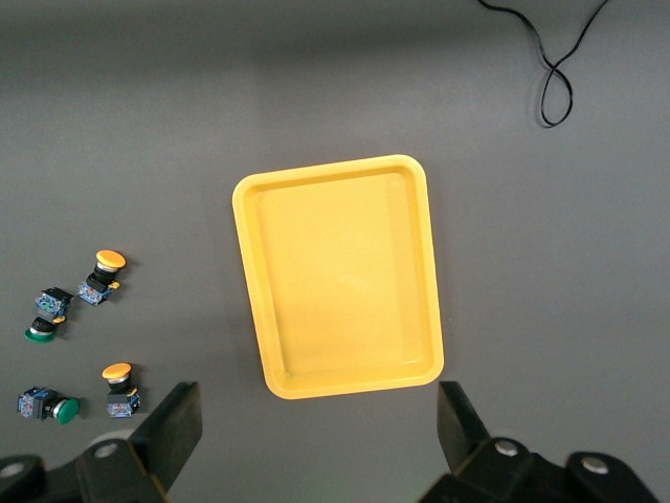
Does the shallow yellow plastic tray measure less than 640 millimeters from side to side?
=> Yep
